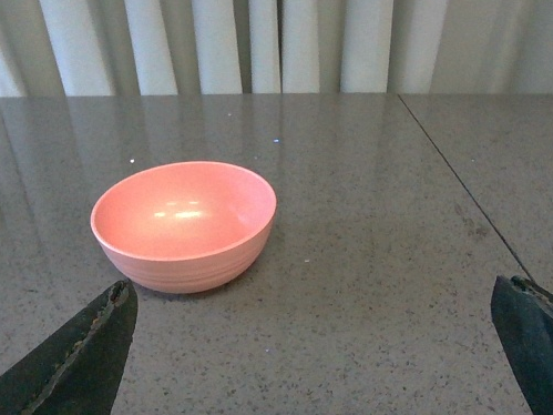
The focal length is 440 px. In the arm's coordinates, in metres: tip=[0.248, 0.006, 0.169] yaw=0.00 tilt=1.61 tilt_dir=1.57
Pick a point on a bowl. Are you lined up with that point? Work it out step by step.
Bowl: pixel (185, 223)
Going straight down, the gripper lands: below the picture
Error right in the picture ≈ -0.086 m
Error up in the picture ≈ 0.262 m
Picture right, in the arm's axes = (cos(yaw), sin(yaw)) = (cos(0.00), sin(0.00)) = (1.000, 0.000)
Picture up, in the arm's axes = (-sin(yaw), cos(yaw)) = (0.000, 1.000)
Move = error right · picture right + error up · picture up = -0.086 · (1.000, 0.000) + 0.262 · (0.000, 1.000) = (-0.086, 0.262) m
Goal = tip + move = (0.248, 0.006) + (-0.086, 0.262) = (0.162, 0.268) m
Length of the move = √((-0.086)² + 0.262²) = 0.276 m
Lined up (within 0.02 m)? 0.276 ≥ 0.02, so no
